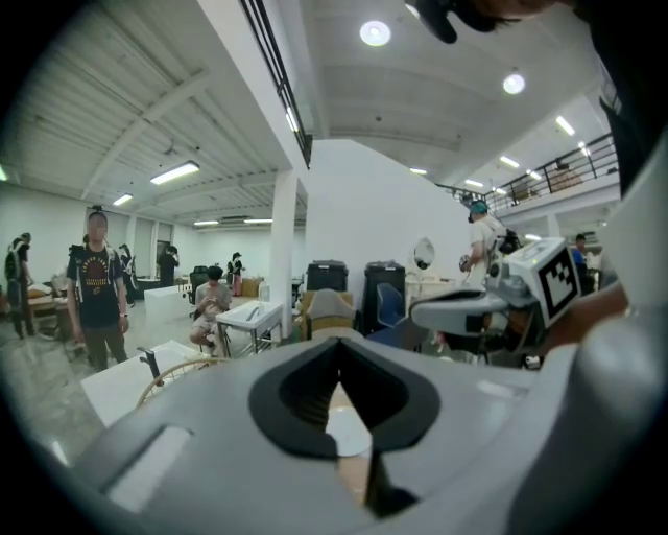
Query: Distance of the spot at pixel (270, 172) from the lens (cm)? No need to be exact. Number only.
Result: 245
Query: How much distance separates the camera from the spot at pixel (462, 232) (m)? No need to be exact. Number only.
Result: 2.83
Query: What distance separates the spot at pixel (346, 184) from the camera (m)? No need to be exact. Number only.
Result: 2.91
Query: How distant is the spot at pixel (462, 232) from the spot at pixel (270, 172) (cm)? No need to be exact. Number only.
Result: 406
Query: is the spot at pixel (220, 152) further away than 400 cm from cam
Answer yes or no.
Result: no
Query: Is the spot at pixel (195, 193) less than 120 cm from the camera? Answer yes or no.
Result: no
